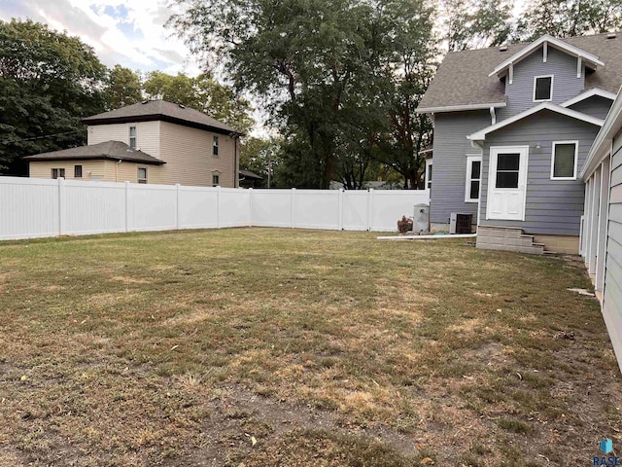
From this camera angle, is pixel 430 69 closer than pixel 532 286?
No

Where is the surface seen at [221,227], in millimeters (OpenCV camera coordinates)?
(-3494, -246, 16328)

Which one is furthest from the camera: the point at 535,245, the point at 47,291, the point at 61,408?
the point at 535,245

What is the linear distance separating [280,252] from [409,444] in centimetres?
688

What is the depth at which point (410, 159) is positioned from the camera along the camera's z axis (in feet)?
88.3

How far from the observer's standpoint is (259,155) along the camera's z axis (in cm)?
4747

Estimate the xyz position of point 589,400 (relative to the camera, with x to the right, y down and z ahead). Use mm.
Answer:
(1754, 1050, 2646)

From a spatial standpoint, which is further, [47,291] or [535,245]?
[535,245]

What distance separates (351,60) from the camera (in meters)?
21.3

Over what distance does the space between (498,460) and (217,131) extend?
23598 mm

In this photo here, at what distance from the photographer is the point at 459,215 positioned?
41.7 ft

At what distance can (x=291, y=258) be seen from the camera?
805 cm

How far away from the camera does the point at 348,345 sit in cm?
348

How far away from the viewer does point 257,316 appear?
13.8ft

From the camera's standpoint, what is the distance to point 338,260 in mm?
7891

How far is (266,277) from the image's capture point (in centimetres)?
610

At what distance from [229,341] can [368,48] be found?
2205 centimetres

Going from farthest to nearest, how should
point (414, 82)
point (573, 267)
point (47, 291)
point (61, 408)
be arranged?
point (414, 82)
point (573, 267)
point (47, 291)
point (61, 408)

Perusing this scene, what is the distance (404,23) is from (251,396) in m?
23.5

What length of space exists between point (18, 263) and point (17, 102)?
24.2m

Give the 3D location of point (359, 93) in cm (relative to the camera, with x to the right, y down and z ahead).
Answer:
(259, -752, 2264)

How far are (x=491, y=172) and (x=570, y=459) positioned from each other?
8.87m

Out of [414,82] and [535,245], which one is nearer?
[535,245]
